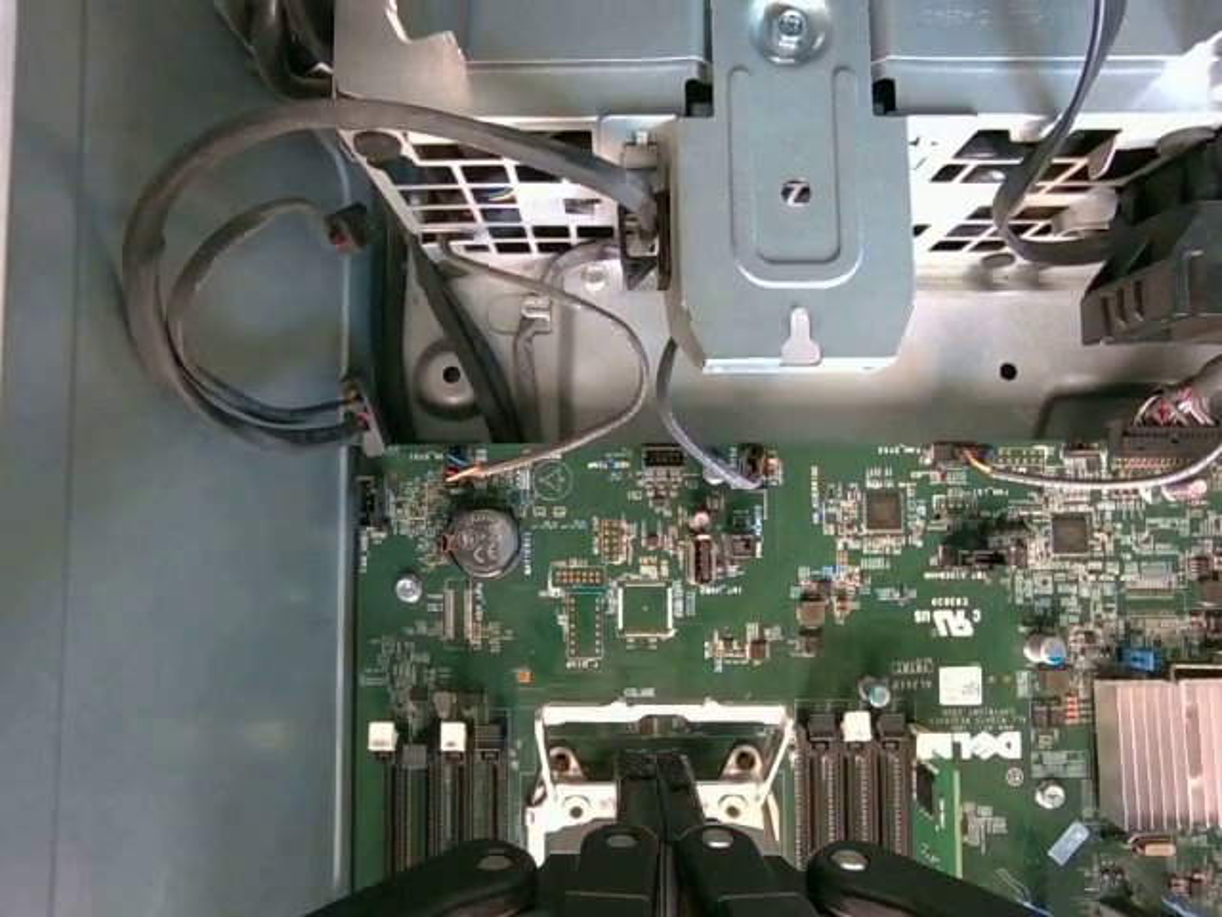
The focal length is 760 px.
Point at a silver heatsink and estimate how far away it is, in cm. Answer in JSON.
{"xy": [1156, 747], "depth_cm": 22.0}
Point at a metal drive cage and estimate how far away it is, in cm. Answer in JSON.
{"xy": [793, 191], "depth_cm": 15.6}
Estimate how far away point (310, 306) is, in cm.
20.4
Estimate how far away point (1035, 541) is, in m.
0.23
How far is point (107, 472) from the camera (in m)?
0.12
